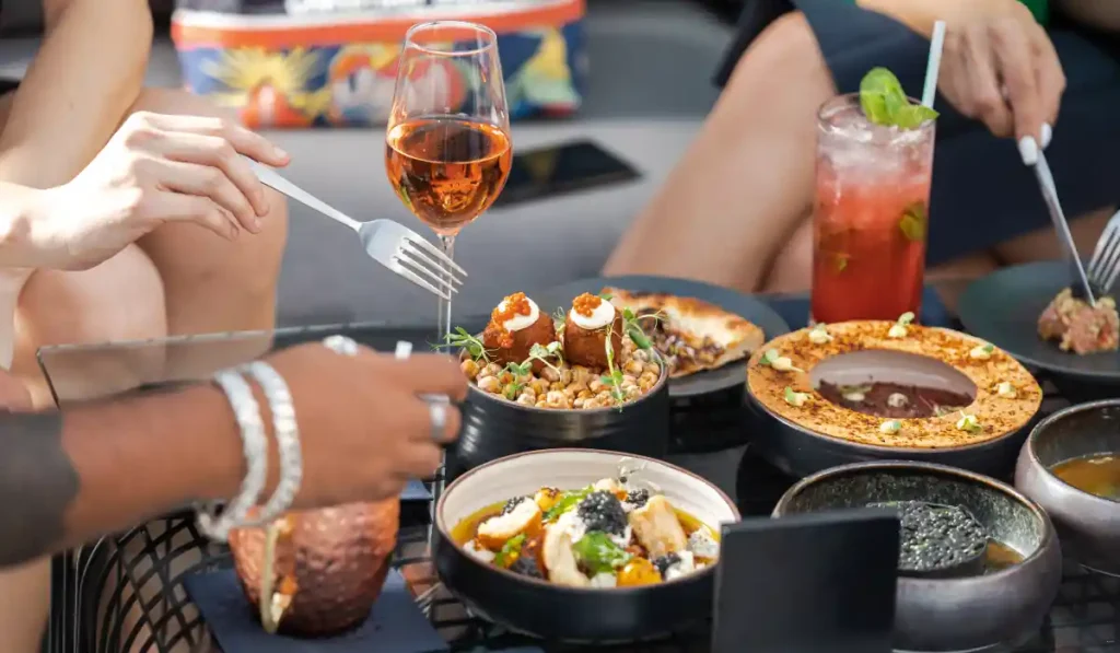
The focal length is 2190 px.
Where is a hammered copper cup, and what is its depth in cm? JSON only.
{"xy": [319, 566], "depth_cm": 117.7}
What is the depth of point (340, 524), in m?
1.17
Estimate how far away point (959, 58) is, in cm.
181.7
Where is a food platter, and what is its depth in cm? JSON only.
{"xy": [570, 599], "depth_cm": 117.2}
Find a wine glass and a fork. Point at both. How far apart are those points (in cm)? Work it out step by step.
Wine glass: at (448, 130), depth: about 142.0 cm
Fork: at (382, 241), depth: about 141.7 cm
Gap across the image: about 8.4 cm
Depth gap = 142.0 - 141.7 = 0.3 cm
Distance = sqrt(gap across the image^2 + depth gap^2) = sqrt(8.4^2 + 0.3^2) = 8.4 cm
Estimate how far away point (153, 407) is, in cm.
109.1
